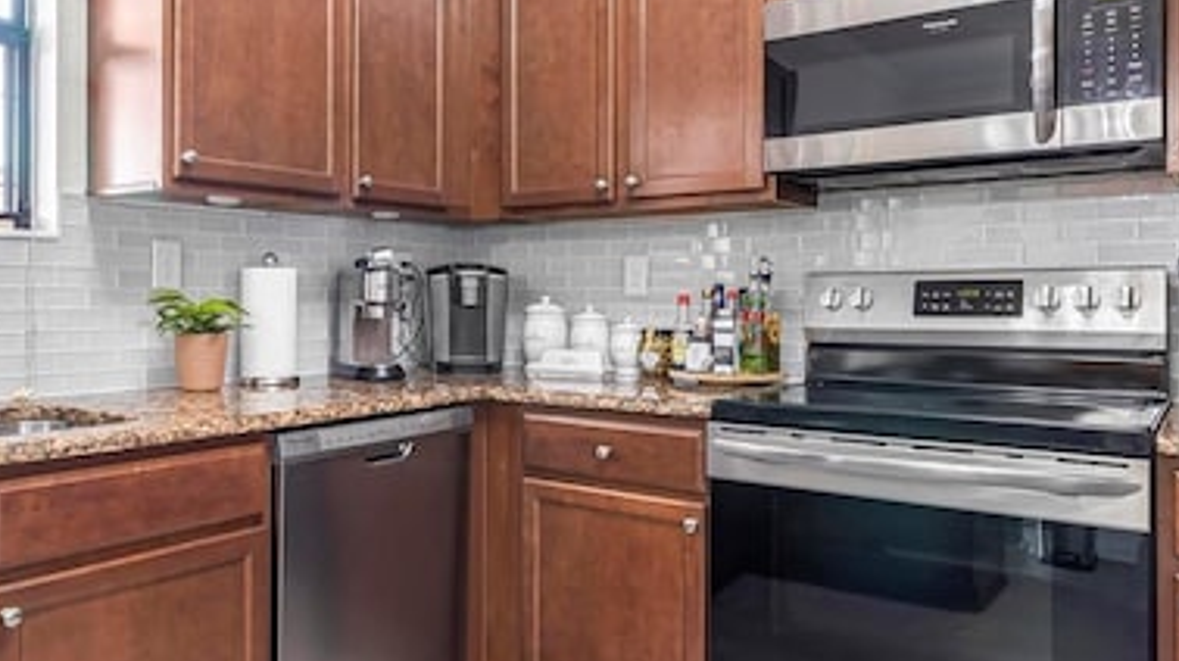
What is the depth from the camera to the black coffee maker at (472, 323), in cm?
296.5
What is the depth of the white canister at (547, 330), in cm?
298.8
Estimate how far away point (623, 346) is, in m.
2.87
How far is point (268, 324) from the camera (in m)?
2.61
